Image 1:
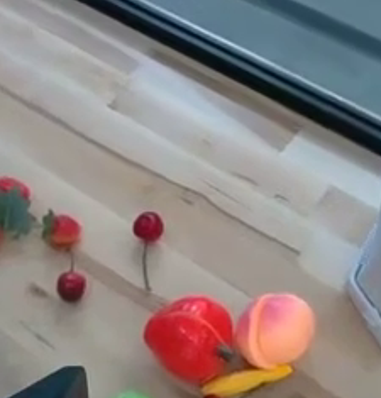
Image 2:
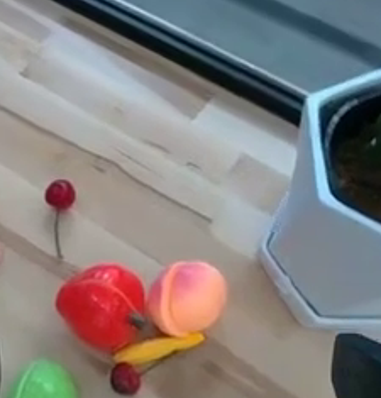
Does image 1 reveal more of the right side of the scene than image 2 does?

no

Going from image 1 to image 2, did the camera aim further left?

no

